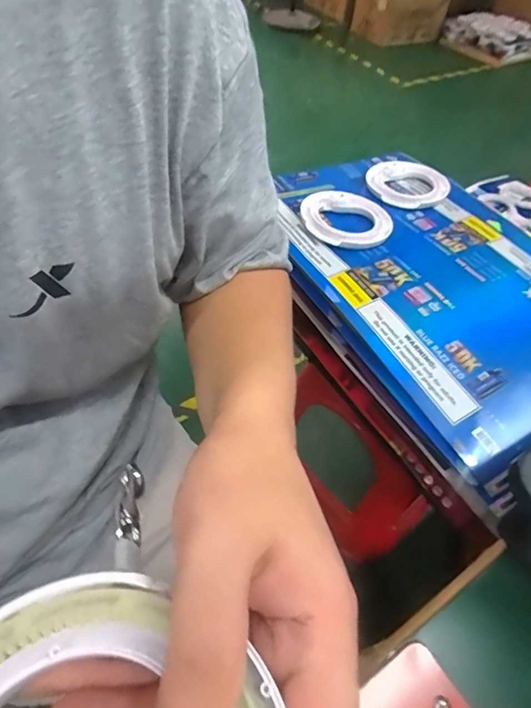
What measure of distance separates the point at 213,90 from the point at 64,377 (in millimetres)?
180

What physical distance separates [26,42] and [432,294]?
1.674 feet

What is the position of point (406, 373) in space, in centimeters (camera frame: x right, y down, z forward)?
(16.2, 2.3, 50.8)

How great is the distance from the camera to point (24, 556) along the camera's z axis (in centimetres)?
31.6

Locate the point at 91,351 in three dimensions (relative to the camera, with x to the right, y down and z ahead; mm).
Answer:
(-107, -2, 273)

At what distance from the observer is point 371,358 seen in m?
0.530

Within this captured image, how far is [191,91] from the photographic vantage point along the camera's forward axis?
206mm

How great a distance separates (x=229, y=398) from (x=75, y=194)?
0.116 meters

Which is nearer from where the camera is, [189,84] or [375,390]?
[189,84]

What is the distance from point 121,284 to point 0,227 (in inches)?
2.77

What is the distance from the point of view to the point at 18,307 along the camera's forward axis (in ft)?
0.711

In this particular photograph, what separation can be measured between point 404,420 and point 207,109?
0.405 m

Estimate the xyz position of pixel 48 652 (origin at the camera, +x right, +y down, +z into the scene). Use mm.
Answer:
(-76, 105, 156)

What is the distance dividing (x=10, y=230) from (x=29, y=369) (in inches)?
3.38

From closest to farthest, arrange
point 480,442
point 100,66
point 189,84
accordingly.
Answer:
point 100,66 → point 189,84 → point 480,442

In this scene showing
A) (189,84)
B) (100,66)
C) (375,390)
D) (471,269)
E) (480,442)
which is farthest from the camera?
(471,269)

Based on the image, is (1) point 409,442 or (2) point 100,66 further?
(1) point 409,442

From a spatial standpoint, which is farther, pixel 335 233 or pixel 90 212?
pixel 335 233

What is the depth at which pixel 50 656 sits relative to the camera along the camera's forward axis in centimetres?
15.6

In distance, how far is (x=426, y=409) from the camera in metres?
0.488

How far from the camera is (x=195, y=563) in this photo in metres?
0.146

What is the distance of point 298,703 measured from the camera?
139 mm

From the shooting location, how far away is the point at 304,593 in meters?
0.151
